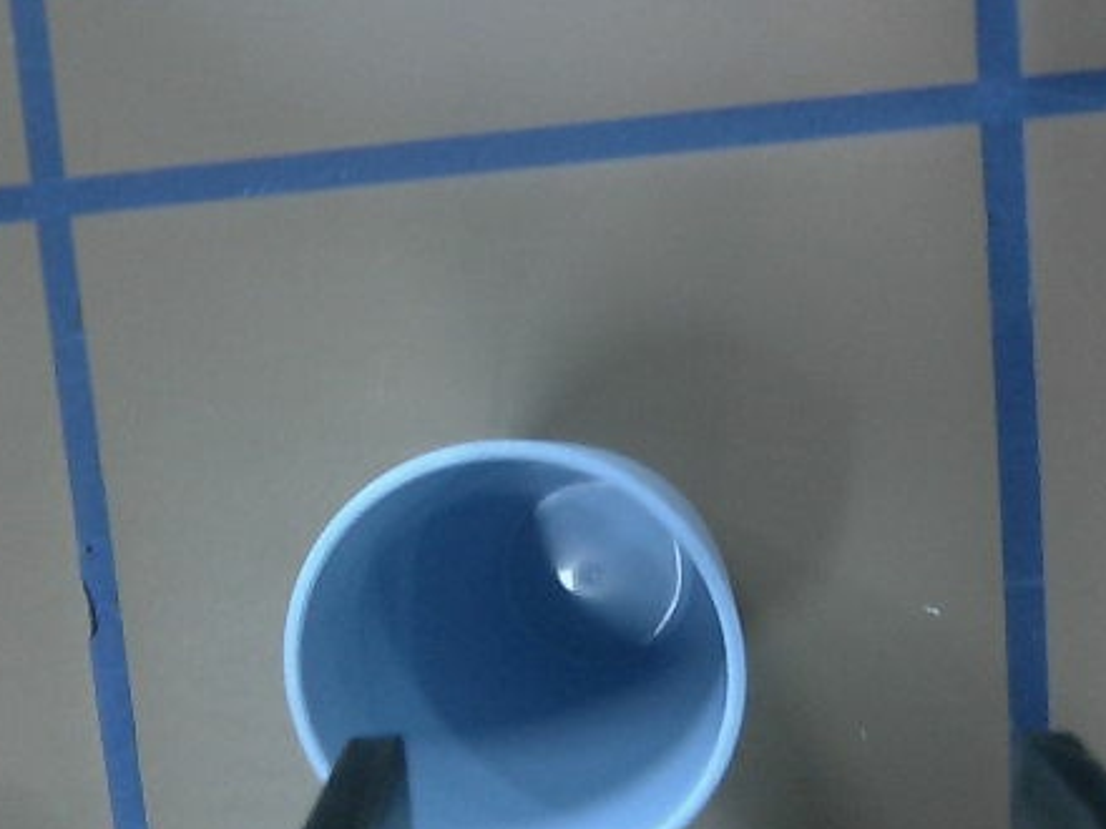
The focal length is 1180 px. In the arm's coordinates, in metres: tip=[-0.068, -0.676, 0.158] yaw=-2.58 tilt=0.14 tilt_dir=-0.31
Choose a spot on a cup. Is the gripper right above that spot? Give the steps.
Cup: pixel (514, 606)
Where the gripper would land: (736, 596)
Gap right in the image ≈ -0.057 m
Gap up in the image ≈ -0.003 m
Image right, in the arm's axes = (cos(yaw), sin(yaw)) = (cos(-2.58), sin(-2.58)) = (-0.846, -0.533)
Image up, in the arm's axes = (-sin(yaw), cos(yaw)) = (0.533, -0.846)
Move = gap right · image right + gap up · image up = -0.057 · (-0.846, -0.533) + (-0.003) · (0.533, -0.846) = (0.047, 0.033) m
Goal = tip + move = (-0.068, -0.676) + (0.047, 0.033) = (-0.021, -0.643) m
Length of the move = √(0.047² + 0.033²) = 0.057 m
Lined up (within 0.02 m)? 0.057 ≥ 0.02, so no
